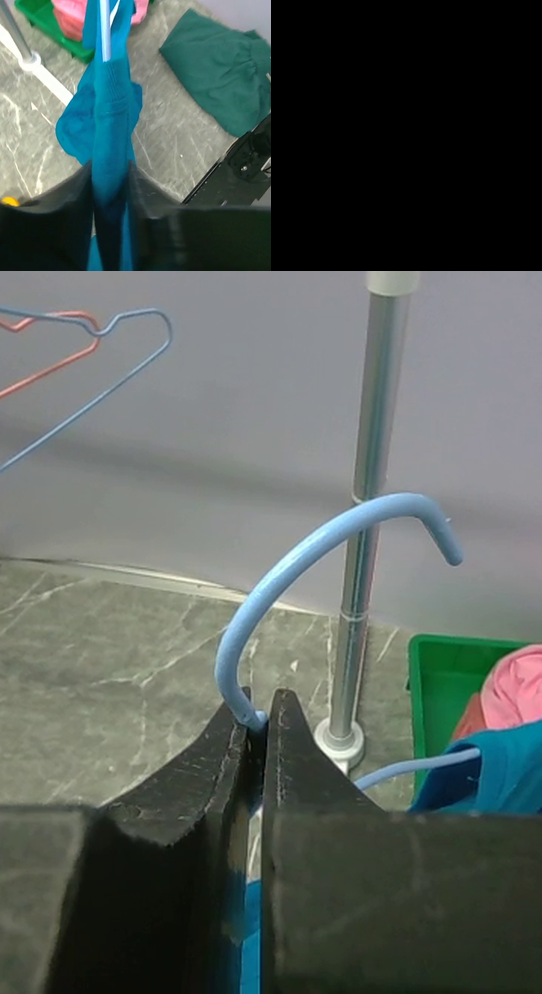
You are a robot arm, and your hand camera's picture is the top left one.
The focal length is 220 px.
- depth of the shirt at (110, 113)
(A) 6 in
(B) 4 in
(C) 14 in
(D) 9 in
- B
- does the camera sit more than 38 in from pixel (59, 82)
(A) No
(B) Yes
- A
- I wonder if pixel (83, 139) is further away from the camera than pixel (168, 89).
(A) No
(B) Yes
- A
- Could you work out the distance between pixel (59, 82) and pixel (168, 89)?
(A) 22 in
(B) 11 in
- B
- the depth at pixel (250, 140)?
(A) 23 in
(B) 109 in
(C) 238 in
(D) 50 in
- A
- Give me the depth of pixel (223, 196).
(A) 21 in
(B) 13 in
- A
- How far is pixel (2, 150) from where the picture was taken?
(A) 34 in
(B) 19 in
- B
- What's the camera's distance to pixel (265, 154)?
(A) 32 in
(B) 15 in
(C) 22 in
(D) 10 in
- C
